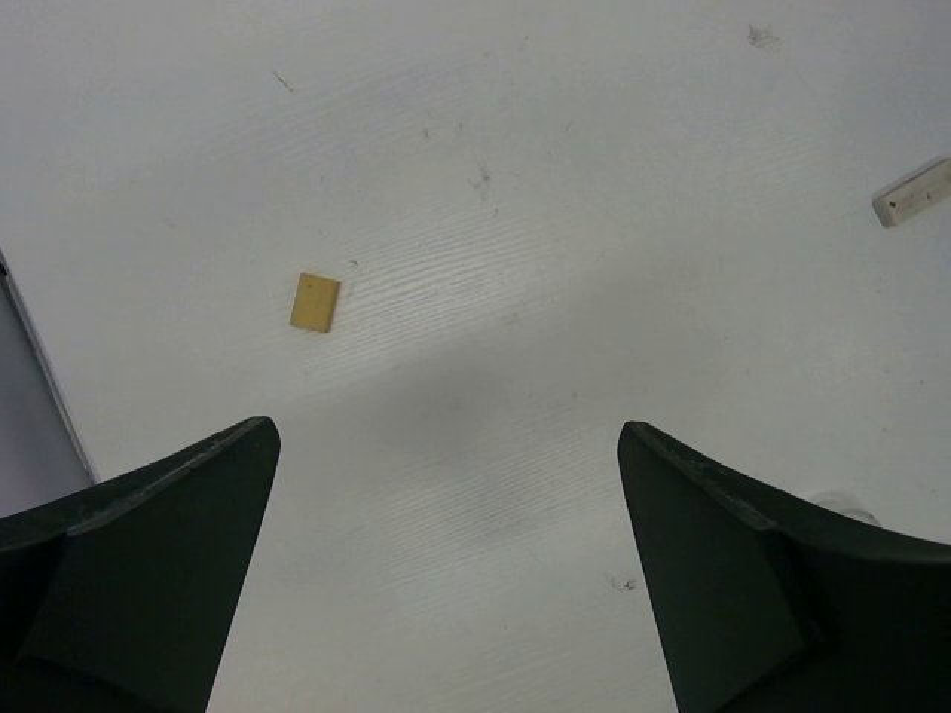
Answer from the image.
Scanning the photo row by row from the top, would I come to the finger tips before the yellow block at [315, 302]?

No.

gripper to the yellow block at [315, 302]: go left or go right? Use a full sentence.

Measured against the claw, the yellow block at [315, 302] lies left.

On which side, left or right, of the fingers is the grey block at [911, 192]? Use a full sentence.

The side of the gripper that the grey block at [911, 192] is on is the right.

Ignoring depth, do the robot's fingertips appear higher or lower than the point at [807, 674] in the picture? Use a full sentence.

In the picture, the robot's fingertips appear higher than the point at [807, 674].

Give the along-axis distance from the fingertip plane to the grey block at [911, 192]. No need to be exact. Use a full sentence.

Along the tool axis, the grey block at [911, 192] sits beyond the tool tip by 9 inches.

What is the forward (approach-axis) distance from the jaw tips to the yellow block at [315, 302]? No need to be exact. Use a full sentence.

Moving straight along its axis, the tool tip reaches the level of the yellow block at [315, 302] after 7 inches.

